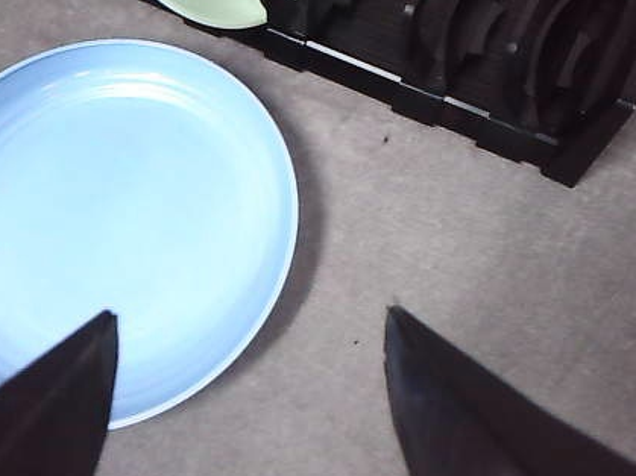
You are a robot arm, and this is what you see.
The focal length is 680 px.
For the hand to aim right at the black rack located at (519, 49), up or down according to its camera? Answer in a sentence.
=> As shown by the wrist cam, the gripper reaches the black rack in aim by moving up.
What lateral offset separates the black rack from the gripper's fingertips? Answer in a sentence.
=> The left/right gap between the gripper fingers and the black rack measures 11.9cm to the right.
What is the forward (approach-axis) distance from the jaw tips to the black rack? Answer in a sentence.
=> Moving straight along its axis, the tool tip reaches the level of the black rack after 19.4cm.
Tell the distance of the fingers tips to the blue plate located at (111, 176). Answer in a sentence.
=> The gap between the jaw tips and the blue plate is about 25.2cm.
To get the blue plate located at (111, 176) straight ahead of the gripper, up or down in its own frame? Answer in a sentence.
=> In the gripper's own frame, pointing straight at the blue plate located at (111, 176) requires the gripper to move down.
